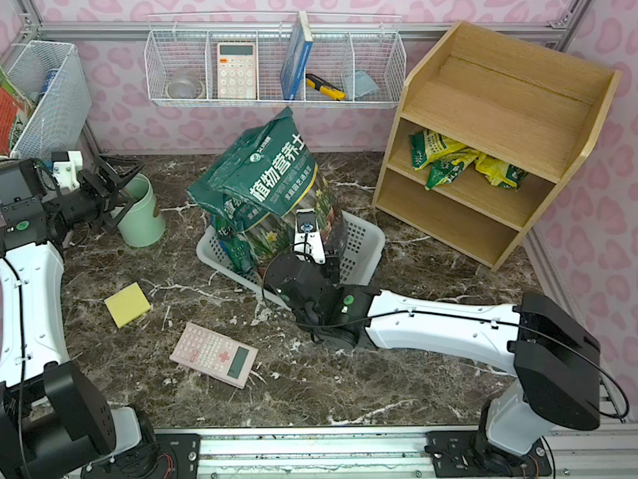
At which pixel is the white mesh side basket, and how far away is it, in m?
(59, 86), 0.890 m
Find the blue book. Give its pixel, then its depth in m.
(296, 52), 0.893 m
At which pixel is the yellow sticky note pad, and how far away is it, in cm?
(124, 306), 93.6 cm
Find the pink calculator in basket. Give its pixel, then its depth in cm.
(237, 77), 96.5 cm
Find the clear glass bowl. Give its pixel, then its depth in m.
(178, 89), 0.984 m
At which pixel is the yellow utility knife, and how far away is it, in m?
(330, 89), 0.984 m
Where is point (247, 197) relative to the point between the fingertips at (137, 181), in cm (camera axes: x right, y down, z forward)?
19.9, 2.7, -1.1
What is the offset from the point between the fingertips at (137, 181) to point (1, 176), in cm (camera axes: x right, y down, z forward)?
-12.2, -0.6, -18.9
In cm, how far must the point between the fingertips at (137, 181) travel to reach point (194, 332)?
33.9
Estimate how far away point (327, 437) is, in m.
0.780
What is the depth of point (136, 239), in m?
1.040
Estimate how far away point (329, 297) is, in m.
0.619
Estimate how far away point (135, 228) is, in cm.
100.2
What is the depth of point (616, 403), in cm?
84.5
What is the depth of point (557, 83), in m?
0.871
